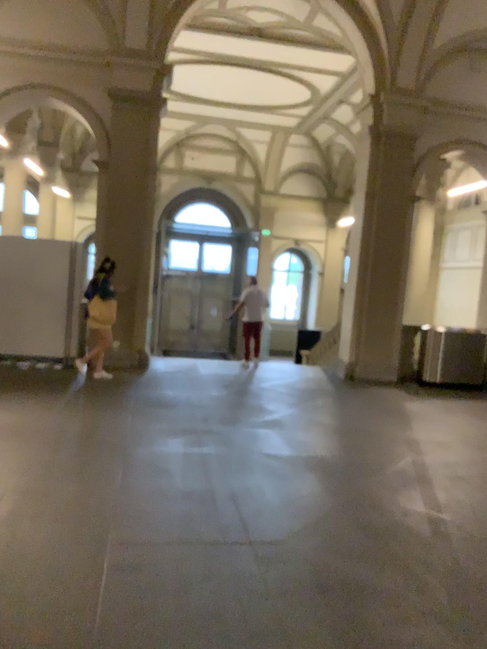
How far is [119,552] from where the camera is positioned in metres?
2.97

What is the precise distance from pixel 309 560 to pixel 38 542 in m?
1.50

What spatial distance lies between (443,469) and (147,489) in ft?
8.57

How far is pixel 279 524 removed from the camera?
11.4 ft

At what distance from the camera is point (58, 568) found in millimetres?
2775

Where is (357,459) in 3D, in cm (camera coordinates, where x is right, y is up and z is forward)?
(101, -121, 489)

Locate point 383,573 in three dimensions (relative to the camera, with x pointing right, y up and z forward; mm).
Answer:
(753, -1362, 2982)

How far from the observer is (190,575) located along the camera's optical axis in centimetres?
281

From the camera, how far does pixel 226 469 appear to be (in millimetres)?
4383

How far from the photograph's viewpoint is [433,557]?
10.5 ft

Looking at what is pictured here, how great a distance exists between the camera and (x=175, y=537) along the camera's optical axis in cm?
319

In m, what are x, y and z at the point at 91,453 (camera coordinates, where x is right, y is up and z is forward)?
(-1.24, -1.06, 4.45)

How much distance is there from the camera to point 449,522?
3.71m

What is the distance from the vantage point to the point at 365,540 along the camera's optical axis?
11.0ft
